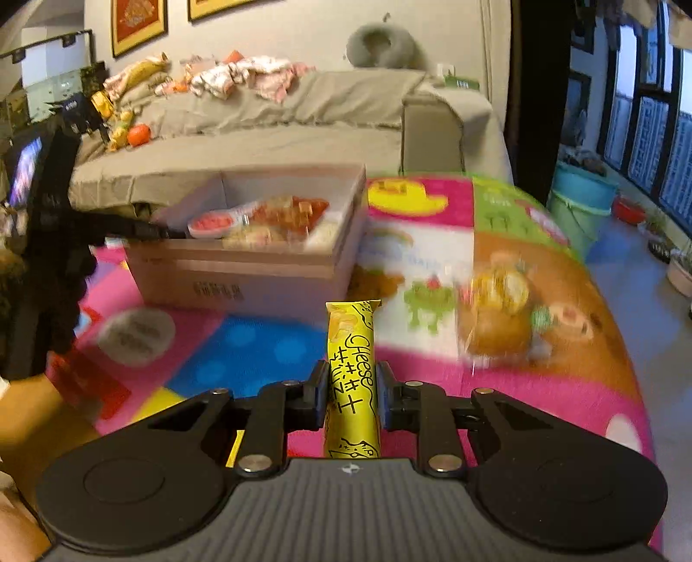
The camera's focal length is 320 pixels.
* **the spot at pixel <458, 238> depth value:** 34.8 centimetres
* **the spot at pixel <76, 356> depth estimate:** 20.7 centimetres
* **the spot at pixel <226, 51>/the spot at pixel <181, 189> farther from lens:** the spot at pixel <226, 51>
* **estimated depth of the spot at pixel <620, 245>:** 141.7 centimetres
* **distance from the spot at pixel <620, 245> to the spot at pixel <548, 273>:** 182.9 centimetres
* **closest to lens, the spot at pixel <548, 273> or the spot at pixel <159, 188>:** the spot at pixel <548, 273>
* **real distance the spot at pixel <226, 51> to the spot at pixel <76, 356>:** 194.0 centimetres
